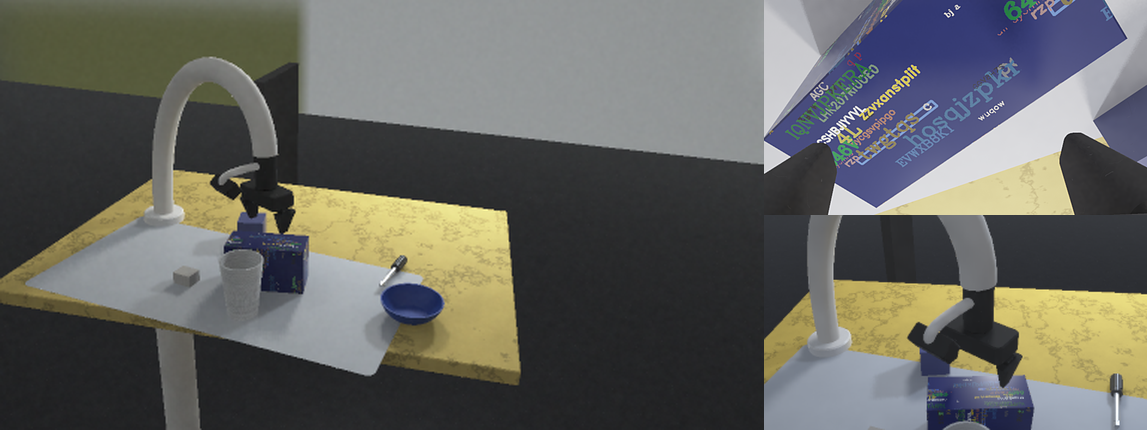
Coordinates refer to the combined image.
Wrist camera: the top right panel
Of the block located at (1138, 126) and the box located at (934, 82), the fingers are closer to the box.
